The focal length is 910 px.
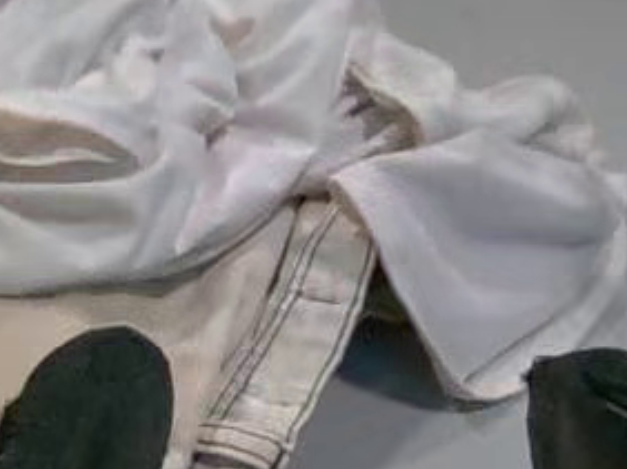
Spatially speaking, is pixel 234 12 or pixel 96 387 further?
pixel 234 12

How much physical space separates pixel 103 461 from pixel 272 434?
0.207m

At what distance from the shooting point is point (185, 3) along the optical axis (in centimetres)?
36.4

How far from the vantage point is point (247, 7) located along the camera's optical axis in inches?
15.15

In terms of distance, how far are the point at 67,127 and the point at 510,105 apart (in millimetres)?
178

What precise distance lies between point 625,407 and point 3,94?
28.5 centimetres

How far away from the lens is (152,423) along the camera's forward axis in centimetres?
9.4

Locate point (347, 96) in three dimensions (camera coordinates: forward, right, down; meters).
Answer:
(0.374, 0.014, -0.055)

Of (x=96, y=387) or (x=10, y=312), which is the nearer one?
(x=96, y=387)

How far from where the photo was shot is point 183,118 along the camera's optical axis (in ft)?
1.089

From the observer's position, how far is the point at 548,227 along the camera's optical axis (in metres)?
0.350

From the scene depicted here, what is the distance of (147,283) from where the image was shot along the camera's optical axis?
315mm

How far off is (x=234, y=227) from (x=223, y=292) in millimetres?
24

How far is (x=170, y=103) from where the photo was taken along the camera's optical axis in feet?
1.087

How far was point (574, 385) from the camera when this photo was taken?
0.091m

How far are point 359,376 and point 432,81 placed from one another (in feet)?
0.405

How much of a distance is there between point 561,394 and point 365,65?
299 millimetres

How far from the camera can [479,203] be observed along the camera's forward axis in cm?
33.4

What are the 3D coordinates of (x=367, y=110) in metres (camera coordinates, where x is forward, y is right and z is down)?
(0.369, 0.021, -0.049)

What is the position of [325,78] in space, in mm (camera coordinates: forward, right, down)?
(371, 5, -62)
